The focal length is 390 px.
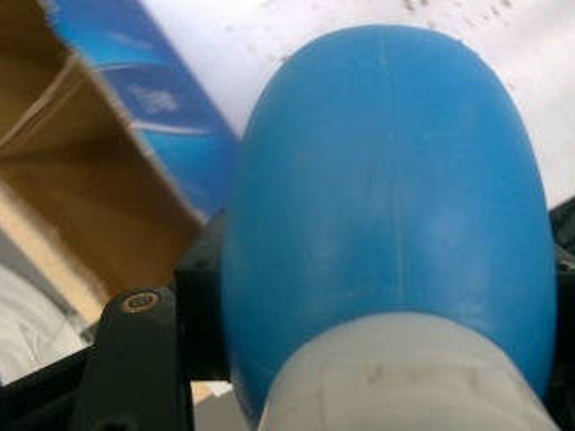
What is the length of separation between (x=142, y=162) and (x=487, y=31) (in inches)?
13.35

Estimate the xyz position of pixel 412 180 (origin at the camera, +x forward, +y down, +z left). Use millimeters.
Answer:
(65, -6, -21)

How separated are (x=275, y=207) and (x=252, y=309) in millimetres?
19

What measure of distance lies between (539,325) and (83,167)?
0.335m

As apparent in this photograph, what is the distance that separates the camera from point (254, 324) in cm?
7.0

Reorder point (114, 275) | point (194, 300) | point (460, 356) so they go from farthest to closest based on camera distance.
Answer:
1. point (114, 275)
2. point (194, 300)
3. point (460, 356)

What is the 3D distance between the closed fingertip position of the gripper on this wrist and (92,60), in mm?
198

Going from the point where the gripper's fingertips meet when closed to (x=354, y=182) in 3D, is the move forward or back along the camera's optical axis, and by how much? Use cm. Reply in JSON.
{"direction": "back", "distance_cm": 4.6}

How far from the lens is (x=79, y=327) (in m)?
1.270

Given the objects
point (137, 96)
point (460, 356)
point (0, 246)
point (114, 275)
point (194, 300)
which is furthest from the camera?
point (0, 246)

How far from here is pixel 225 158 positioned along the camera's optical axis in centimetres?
33.0

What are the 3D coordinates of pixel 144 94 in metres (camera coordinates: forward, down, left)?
(0.264, -0.079, 0.093)

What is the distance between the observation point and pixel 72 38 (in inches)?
8.80

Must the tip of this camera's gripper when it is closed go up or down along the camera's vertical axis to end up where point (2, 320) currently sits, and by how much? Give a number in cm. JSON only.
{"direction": "down", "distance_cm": 31.0}

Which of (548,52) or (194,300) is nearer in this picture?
(194,300)

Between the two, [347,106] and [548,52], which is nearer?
[347,106]

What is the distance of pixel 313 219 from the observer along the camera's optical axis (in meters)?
0.067

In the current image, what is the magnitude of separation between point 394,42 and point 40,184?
0.276 m

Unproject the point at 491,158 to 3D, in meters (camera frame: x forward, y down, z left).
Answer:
(0.067, -0.010, -0.037)

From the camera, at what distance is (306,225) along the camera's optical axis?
0.219ft

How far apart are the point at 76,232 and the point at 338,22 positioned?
270 mm

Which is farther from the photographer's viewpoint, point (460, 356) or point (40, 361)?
point (40, 361)

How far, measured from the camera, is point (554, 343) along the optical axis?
0.071m

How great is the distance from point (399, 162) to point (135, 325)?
0.174ft

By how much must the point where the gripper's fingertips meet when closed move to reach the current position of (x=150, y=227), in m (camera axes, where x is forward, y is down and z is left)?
(0.236, 0.003, 0.137)

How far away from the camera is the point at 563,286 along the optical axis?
72mm

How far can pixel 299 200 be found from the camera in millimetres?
68
